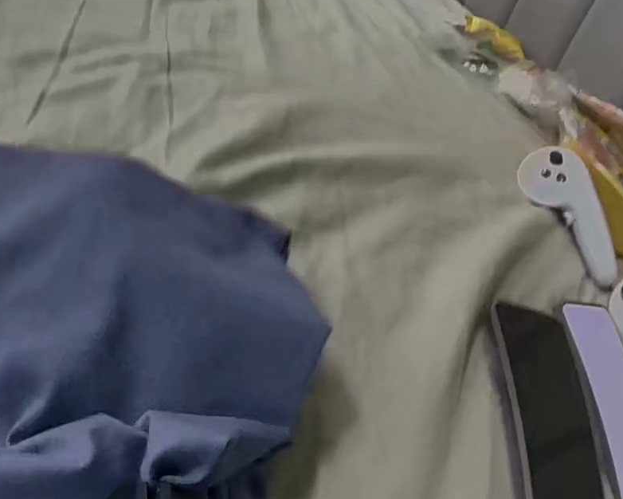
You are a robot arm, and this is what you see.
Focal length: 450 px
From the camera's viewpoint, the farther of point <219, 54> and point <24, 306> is point <219, 54>.
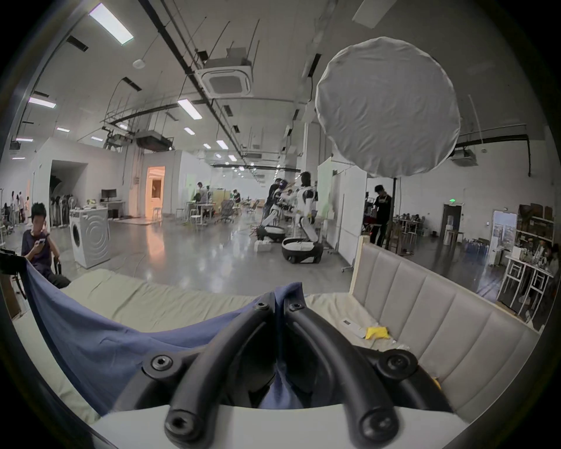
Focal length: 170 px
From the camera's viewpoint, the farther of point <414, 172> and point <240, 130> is point <240, 130>.
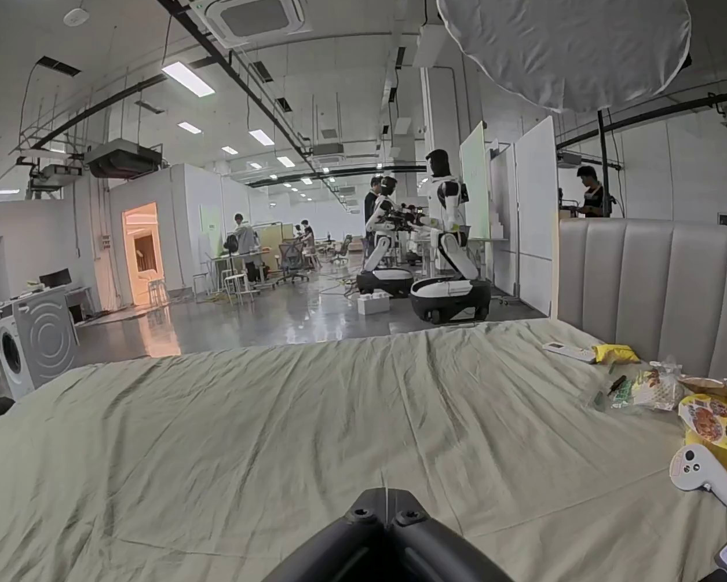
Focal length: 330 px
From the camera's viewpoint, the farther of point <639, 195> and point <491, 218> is point <639, 195>.
